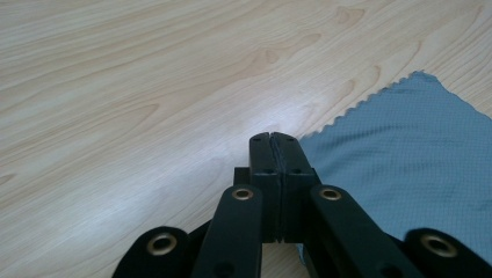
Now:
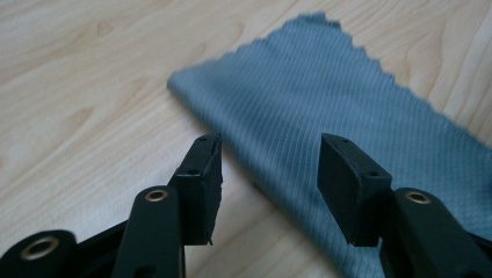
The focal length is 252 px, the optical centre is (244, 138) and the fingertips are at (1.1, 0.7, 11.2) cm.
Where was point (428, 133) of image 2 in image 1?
out of view
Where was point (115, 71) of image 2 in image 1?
[289, 95]
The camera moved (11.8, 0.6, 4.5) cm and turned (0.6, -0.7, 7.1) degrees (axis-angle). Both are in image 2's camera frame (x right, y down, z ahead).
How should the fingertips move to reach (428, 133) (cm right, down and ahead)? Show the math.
Same point in image 1: out of view, so can't triangulate
Estimated depth ≈ 14.2 cm
Right of the camera = (x - centre x) * depth / focal length = (428 - 244) * 14.2 / 252 = 10.4 cm
Down from the camera = (y - centre y) * depth / focal length = (133 - 138) * 14.2 / 252 = -0.3 cm
Offset = (right, down, depth) - fingertips = (10.4, -0.3, 14.2) - (1.1, 0.7, 11.2) = (9.3, -1.0, 3.0) cm
Between the fingers? no
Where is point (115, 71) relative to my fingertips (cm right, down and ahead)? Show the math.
Same point in image 1: (289, 95)
Lens distortion: small
With the camera's turn undone = (289, 95) rotated by (-0.6, 0.7, -7.1) degrees = (287, 92)
Parallax in x = 287 - 115 = 172 px
Pixels from centre = 287 - 244 = 43 px
Depth = (focal length * move right - pixels from centre * move ahead) / parallax = (252 * 11.8 - 43 * 4.5) / 172 = (2973.6 - 193.5) / 172 = 2780.1 / 172 = 16.2 cm
Right of the camera = (x - centre x) * depth / focal length = (115 - 244) * 16.2 / 252 = -8.3 cm
Down from the camera = (y - centre y) * depth / focal length = (71 - 138) * 16.2 / 252 = -4.3 cm
Offset = (right, down, depth) - fingertips = (-8.3, -4.3, 16.2) - (1.1, 0.7, 11.2) = (-9.4, -5.0, 5.0) cm
Between the fingers? no
